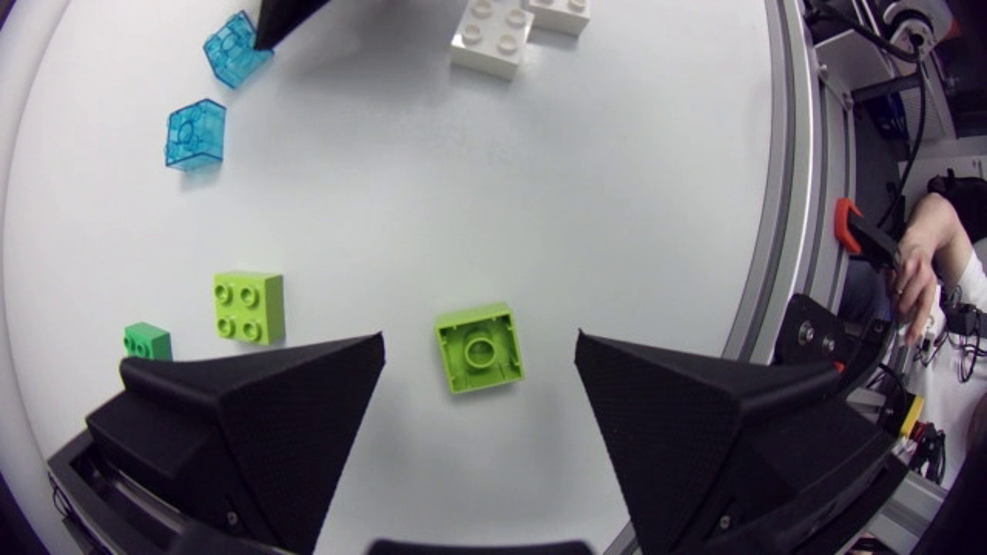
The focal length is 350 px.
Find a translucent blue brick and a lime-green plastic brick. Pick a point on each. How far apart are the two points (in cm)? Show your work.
Translucent blue brick: at (196, 122), depth: about 12.7 cm
Lime-green plastic brick: at (474, 332), depth: about 14.3 cm
Difference in the image plane: about 17.3 cm
Depth difference = 14.3 - 12.7 = 1.6 cm
Straight-line distance = sqrt(difference in the image plane^2 + depth difference^2) = sqrt(17.3^2 + 1.6^2) = 17.4 cm
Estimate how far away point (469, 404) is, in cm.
16.2
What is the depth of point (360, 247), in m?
0.155
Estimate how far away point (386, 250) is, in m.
0.156
